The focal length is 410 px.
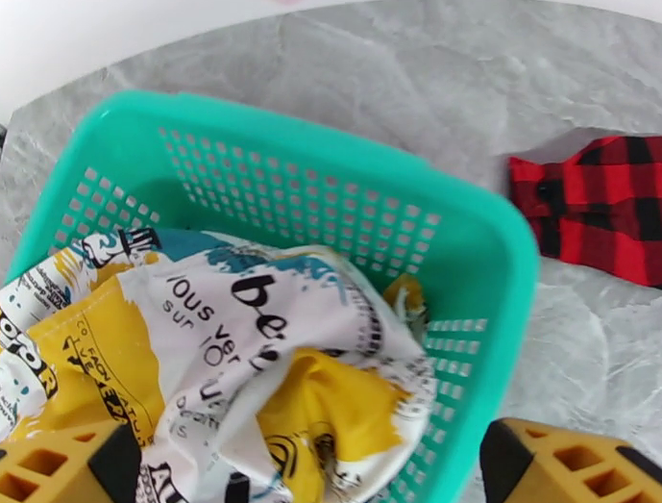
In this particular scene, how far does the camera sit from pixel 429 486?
0.145 metres

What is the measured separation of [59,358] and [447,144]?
284 millimetres

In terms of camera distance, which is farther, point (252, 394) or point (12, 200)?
point (12, 200)

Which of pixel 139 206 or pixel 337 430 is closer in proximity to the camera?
pixel 337 430

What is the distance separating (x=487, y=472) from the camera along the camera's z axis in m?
0.088

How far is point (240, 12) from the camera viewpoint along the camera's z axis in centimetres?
33.0

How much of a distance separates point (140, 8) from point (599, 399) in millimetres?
507

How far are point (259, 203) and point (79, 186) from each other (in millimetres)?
113

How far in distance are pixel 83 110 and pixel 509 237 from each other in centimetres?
39.7

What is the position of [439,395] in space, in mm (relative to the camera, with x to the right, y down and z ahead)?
(52, 69, 180)

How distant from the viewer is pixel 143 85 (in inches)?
13.11

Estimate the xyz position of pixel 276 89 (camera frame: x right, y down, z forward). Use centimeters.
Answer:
(-4.5, -13.4, 31.6)

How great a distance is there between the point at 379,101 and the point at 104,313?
25.2cm

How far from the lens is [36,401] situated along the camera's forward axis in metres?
0.130

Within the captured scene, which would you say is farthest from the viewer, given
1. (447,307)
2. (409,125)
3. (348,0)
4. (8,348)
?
(348,0)

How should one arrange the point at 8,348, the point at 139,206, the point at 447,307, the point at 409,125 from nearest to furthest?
the point at 8,348
the point at 447,307
the point at 139,206
the point at 409,125

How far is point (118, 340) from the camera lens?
5.71 inches

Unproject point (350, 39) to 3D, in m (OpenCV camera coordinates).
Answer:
(0.019, -0.188, 0.324)

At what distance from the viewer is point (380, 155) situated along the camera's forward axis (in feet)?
0.584

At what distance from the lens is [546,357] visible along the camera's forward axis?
0.805 feet

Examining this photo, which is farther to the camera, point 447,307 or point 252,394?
point 447,307

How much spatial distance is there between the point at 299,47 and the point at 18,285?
292 mm

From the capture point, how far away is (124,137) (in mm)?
214
